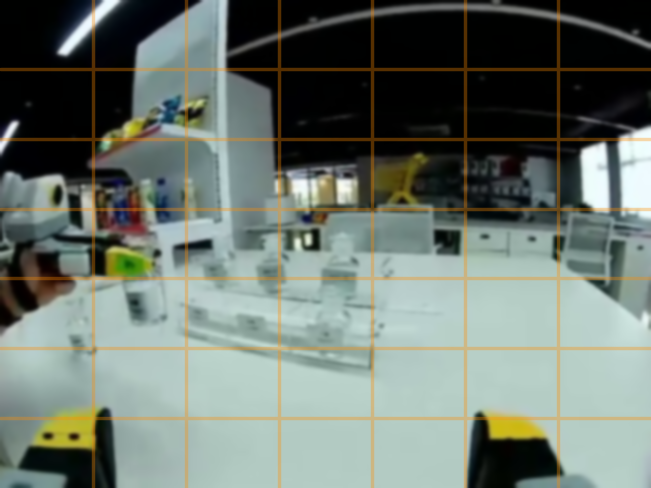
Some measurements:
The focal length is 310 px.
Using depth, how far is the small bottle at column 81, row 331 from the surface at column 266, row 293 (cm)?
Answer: It's about 30.5 centimeters.
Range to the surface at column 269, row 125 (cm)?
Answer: The surface at column 269, row 125 sits about 388.4 centimeters away.
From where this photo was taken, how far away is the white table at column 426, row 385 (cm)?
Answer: That's 31.6 centimeters.
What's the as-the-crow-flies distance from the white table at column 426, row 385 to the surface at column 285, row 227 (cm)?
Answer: Straight line: 261.8 centimeters.
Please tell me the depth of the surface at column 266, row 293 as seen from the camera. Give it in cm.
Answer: Around 45.7 centimeters.
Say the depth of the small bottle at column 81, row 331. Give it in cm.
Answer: It's 35.1 centimeters away.
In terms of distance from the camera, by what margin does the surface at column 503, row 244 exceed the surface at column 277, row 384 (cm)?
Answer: About 183.3 centimeters.
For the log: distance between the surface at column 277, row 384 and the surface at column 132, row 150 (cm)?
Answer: Somewhere around 126.1 centimeters.
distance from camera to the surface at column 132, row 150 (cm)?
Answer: 113.0 centimeters from the camera.
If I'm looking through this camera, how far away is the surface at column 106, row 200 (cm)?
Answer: Looks like 124.5 centimeters.
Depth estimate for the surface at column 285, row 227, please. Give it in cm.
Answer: The camera is 286.9 centimeters from the surface at column 285, row 227.
